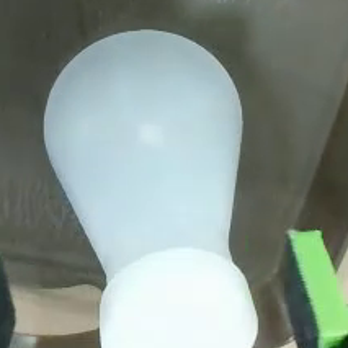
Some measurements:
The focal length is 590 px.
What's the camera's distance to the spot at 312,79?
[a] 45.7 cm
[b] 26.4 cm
[b] 26.4 cm

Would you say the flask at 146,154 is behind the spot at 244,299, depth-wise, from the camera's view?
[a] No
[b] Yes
[b] Yes

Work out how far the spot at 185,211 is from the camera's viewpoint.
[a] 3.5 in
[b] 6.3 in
[b] 6.3 in

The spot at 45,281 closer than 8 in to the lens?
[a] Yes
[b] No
[b] No

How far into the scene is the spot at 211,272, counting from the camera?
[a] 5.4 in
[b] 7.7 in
[a] 5.4 in

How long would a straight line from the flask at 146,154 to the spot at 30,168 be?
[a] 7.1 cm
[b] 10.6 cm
[b] 10.6 cm

